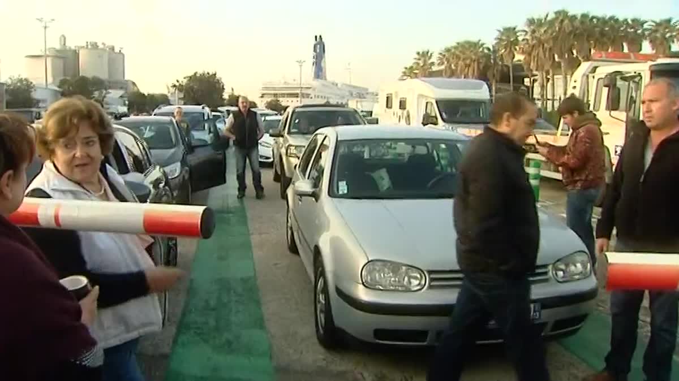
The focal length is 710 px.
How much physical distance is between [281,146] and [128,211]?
10987 millimetres

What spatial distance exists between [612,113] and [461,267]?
10308 millimetres

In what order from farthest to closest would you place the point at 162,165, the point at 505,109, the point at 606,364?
1. the point at 162,165
2. the point at 606,364
3. the point at 505,109

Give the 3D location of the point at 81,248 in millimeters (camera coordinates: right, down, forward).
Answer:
(-856, 192, 2350)

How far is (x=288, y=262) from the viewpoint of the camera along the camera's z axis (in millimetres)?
7484

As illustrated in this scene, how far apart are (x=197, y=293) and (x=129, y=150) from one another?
1712 mm

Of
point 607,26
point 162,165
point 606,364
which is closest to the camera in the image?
point 606,364

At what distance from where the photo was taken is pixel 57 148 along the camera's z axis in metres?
2.55

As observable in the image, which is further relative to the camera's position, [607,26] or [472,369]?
[607,26]

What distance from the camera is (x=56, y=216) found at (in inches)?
91.5

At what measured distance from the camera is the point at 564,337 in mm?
4469

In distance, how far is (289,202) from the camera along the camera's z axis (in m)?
7.20

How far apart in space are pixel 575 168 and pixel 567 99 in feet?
2.21

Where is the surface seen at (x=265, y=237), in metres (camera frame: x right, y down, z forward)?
(-0.92, 0.59, 8.80)

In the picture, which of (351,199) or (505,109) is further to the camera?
(351,199)

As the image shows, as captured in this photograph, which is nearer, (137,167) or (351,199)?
(351,199)

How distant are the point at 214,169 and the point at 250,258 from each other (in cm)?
416

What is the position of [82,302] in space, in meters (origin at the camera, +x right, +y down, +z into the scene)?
(-0.66, 0.29, 1.82)

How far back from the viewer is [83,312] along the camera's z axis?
1.81 m

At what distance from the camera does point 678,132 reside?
365 centimetres

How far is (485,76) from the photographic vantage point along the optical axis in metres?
65.6

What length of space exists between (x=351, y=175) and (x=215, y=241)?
341cm

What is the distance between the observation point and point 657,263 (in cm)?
231
